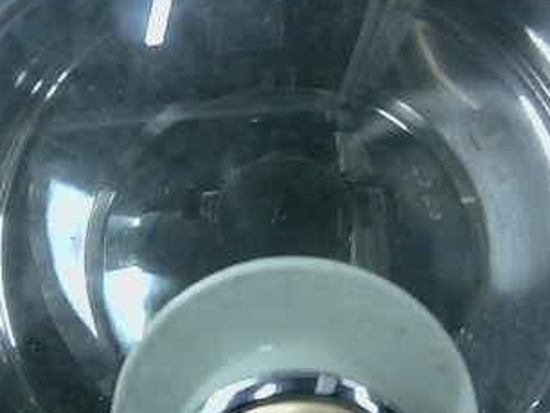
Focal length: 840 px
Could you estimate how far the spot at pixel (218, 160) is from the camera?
8.5 in
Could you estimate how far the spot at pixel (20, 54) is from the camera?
7.6 in
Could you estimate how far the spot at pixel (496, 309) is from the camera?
8.8 in
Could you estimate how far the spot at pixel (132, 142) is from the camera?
8.4 in
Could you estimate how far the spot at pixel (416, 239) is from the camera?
8.8 in
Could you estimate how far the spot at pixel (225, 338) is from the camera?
5.6 in
